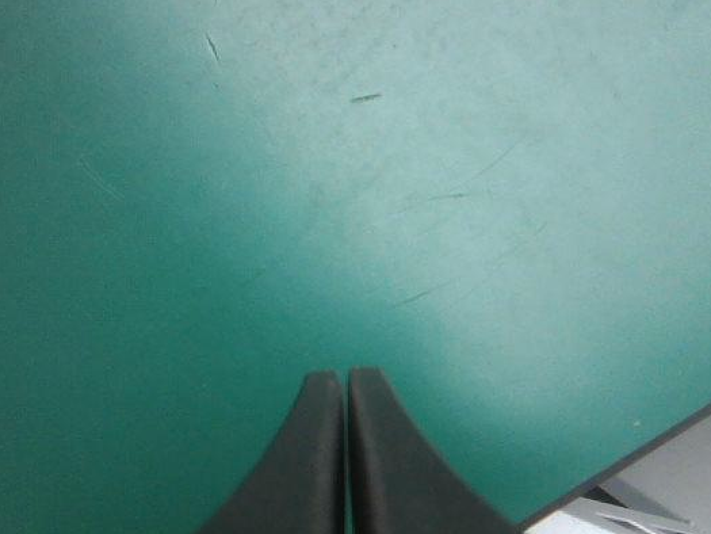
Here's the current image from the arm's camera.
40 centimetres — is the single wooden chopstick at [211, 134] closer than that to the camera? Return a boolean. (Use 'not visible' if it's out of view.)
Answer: not visible
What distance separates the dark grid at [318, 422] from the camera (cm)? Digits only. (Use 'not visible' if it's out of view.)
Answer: not visible
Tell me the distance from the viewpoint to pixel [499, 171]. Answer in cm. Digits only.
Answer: 20.6
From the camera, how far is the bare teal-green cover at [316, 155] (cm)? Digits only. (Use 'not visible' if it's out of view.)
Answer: 20.8
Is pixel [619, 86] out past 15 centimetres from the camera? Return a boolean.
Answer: true
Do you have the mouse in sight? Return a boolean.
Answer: false
